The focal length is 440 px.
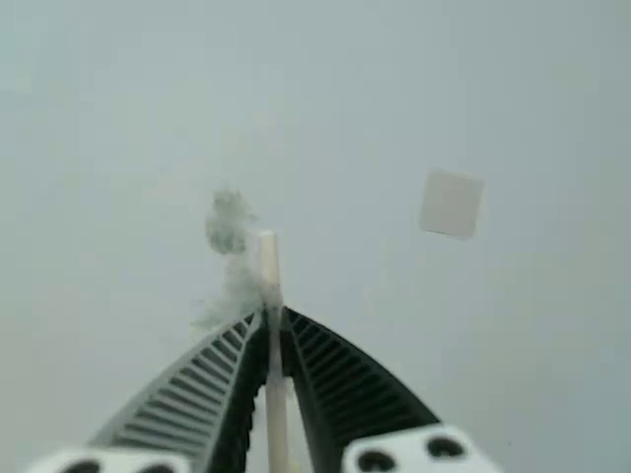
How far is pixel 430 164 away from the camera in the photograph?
395 mm

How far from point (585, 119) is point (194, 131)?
35.1 centimetres

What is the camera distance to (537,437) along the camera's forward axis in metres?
0.449

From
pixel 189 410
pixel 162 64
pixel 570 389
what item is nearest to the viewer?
pixel 189 410

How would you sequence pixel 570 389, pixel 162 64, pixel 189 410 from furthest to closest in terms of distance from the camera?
pixel 570 389
pixel 162 64
pixel 189 410

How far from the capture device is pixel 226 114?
36.2 centimetres

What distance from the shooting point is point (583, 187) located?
1.379 ft

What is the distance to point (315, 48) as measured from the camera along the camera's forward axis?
14.49 inches

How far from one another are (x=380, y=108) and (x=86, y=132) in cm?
23.8

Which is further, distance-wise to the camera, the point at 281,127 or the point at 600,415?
the point at 600,415

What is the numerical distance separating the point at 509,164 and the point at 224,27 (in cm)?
27.3

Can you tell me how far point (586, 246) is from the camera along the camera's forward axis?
429mm

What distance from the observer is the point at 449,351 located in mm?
420

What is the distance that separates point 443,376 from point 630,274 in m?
0.215

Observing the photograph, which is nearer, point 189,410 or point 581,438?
point 189,410

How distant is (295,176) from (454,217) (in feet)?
0.490

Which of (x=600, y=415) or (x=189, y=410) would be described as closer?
(x=189, y=410)

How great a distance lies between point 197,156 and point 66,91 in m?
0.106

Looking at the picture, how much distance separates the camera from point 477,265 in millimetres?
414

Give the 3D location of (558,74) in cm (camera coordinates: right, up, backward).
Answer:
(22.0, 14.7, -40.3)

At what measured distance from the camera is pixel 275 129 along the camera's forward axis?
1.216 ft

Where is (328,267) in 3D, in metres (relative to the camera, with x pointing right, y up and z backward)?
(0.012, -0.027, -0.392)

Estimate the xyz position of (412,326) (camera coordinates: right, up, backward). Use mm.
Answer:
(90, -83, -412)
